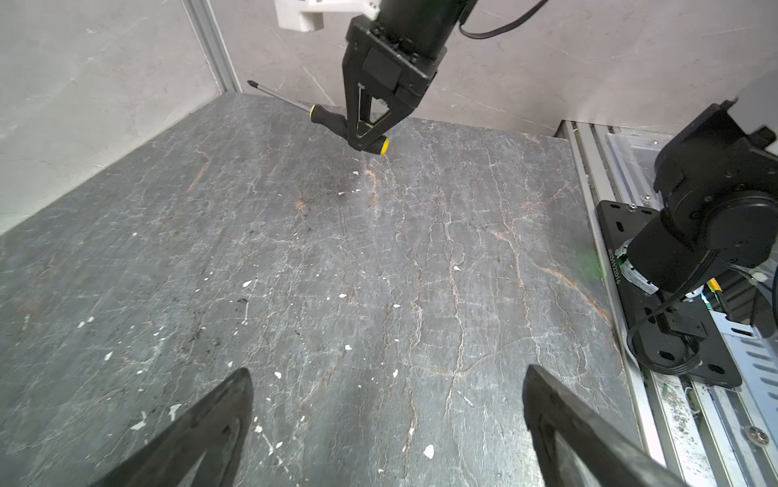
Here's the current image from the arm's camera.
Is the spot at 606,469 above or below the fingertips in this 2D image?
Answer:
Below.
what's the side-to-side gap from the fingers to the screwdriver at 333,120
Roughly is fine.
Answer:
5 cm to the left.
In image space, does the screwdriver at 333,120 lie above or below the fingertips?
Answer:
Above.
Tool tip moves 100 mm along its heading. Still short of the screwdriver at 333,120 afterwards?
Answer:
Yes.
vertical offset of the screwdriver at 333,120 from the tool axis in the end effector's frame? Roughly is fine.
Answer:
6 cm up.
